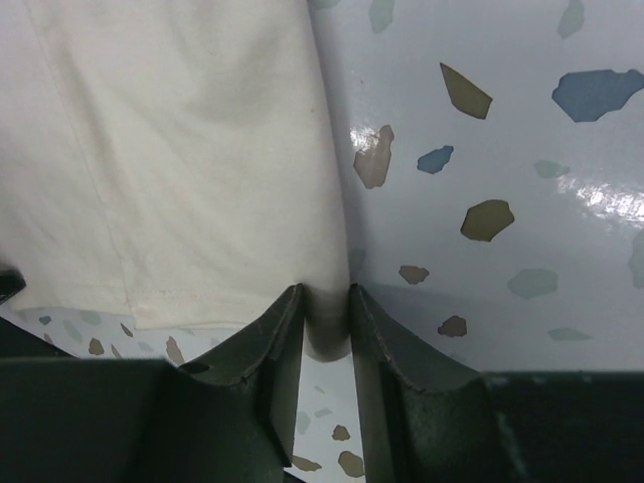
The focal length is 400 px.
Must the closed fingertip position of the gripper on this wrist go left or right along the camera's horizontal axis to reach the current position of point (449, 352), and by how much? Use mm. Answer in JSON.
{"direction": "right", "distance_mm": 45}

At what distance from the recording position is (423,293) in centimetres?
14.0

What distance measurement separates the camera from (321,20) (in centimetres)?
11.5

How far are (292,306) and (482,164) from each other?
6.9 cm

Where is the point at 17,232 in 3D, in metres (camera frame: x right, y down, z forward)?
(-0.179, -0.008, 0.224)

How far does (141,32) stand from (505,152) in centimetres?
12.5

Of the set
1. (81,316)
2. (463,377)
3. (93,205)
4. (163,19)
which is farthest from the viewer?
(81,316)

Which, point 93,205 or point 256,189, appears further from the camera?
point 93,205

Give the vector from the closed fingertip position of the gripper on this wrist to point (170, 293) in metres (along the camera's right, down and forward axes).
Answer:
(-0.072, 0.003, 0.032)

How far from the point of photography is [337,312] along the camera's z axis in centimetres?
15.1

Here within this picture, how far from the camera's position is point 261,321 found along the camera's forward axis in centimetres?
10.6

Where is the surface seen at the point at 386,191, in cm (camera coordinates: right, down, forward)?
(1.9, -1.8, 12.9)

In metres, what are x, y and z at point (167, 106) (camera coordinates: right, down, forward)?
(-0.058, -0.050, 0.140)

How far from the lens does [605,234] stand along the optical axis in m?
0.109

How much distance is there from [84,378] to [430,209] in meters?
0.109

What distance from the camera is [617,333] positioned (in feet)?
0.388

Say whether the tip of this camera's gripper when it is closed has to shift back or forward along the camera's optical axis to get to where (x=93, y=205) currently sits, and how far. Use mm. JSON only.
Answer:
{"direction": "forward", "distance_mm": 34}

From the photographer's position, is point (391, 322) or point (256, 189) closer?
point (391, 322)

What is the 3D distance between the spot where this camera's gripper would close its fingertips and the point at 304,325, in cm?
2.1

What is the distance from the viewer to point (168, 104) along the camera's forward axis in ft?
0.457

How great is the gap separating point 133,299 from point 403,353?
6.27 inches

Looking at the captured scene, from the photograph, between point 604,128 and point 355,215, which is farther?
point 355,215

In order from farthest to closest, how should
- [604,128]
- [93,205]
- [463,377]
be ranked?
[93,205] → [604,128] → [463,377]

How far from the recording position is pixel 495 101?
106 millimetres

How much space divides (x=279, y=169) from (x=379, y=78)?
0.043 metres

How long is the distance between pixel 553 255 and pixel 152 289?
0.165 metres

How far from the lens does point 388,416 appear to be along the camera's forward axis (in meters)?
0.064
